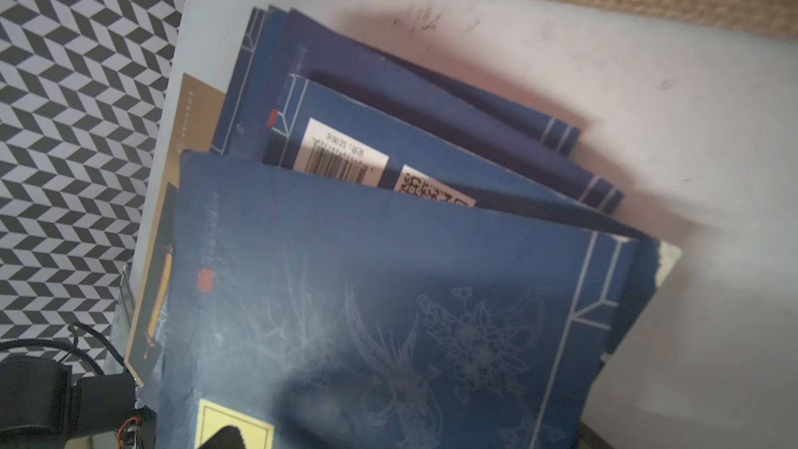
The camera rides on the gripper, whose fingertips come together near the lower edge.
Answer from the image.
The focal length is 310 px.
> To line the hand up with the blue book at 353,288, how far left or right, and how far up or down (cm)?
left by 0.5 centimetres, up by 4.3 centimetres
> Would a 5.2 centimetres advance of the TCP along its approach vector fall short of the navy book at 313,51? Yes or no?
yes
> lateral delta fingertips to the navy book at 313,51
I need it in cm.
left by 2.2 centimetres
> Up or down, and how much, to bring the fingers in line with the navy book at 313,51 in the wrist camera picture (cm)?
up by 10.2 centimetres
